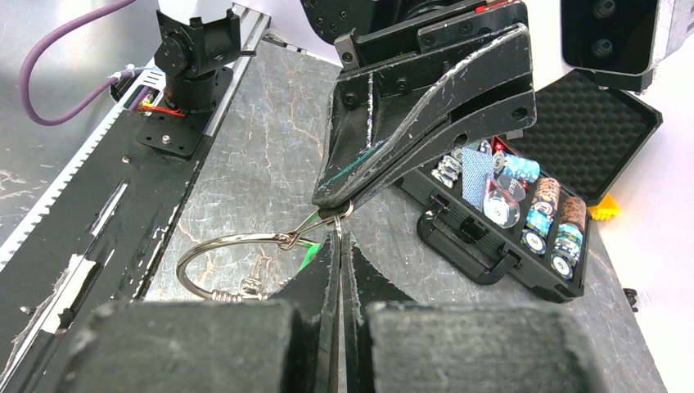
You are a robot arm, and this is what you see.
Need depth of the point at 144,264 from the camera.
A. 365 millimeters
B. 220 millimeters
A. 365 millimeters
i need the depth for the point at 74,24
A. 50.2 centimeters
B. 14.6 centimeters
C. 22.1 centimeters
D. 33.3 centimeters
D. 33.3 centimeters
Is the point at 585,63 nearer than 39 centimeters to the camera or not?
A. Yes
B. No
A. Yes
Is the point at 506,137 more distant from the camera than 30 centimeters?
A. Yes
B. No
A. Yes
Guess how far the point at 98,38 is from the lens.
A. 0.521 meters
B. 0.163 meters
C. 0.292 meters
A. 0.521 meters
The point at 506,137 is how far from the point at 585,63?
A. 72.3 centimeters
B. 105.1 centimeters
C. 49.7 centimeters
C. 49.7 centimeters
